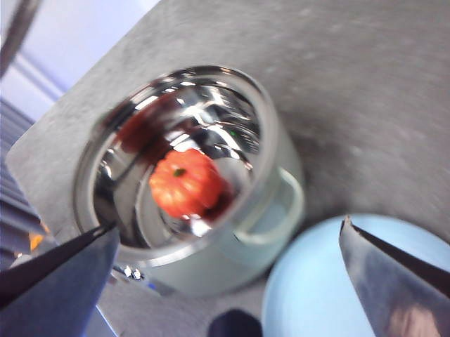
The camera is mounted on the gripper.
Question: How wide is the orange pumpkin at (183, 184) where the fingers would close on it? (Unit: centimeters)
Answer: About 7.5 centimeters

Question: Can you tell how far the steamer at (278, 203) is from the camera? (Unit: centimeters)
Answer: About 28.5 centimeters

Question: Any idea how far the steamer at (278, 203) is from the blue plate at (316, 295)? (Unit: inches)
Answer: About 4.6 inches

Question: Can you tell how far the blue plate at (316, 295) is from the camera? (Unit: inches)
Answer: About 12.9 inches

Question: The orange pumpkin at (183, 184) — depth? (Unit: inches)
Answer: About 13.3 inches

